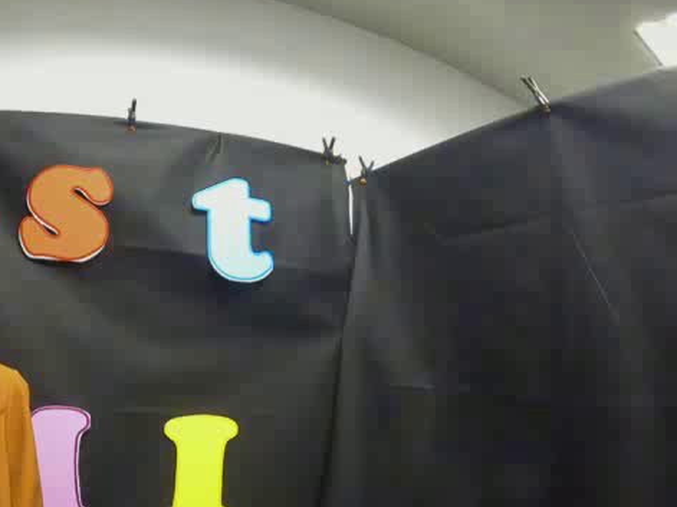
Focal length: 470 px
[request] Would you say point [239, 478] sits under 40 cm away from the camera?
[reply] No.
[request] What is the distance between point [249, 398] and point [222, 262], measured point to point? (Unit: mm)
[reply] Approximately 352 mm.
